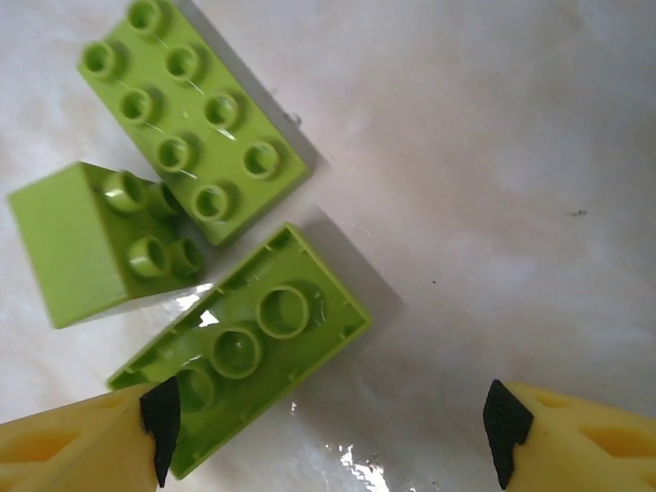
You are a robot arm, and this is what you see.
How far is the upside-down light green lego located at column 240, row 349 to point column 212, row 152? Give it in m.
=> 0.051m.
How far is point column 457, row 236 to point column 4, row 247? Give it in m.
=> 0.134m.
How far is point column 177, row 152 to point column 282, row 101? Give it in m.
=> 0.031m.
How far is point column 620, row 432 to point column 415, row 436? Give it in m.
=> 0.049m.
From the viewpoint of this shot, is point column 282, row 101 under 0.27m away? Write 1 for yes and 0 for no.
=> 1
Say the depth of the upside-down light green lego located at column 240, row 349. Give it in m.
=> 0.104m.
